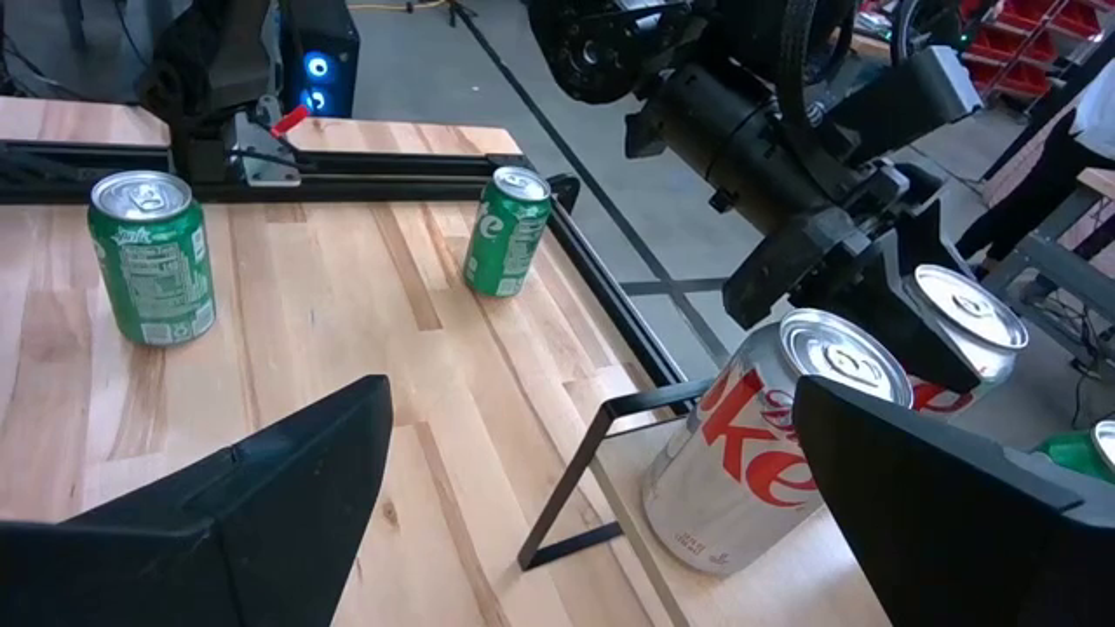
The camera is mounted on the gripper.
Input: I'd like the real length of the green can located at (145, 209), please.
Output: Approx. 4.9 in
Input: What's the length of the vector from the green can located at (145, 209) to the silver can located at (729, 490)?
Output: Approx. 14.9 in
Input: Please report the distance between the lens and the silver can located at (729, 490).
Output: Approx. 8.9 in
